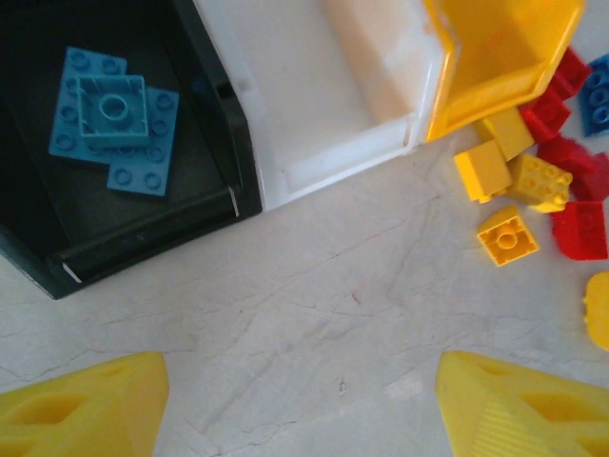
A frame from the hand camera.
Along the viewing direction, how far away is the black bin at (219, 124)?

~7.5in

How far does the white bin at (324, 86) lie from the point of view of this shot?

~10.7in

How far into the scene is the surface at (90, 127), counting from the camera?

~7.5in

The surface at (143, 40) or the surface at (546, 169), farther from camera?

the surface at (546, 169)

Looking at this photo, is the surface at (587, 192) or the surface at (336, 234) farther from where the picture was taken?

the surface at (587, 192)

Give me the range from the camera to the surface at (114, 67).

~8.4in

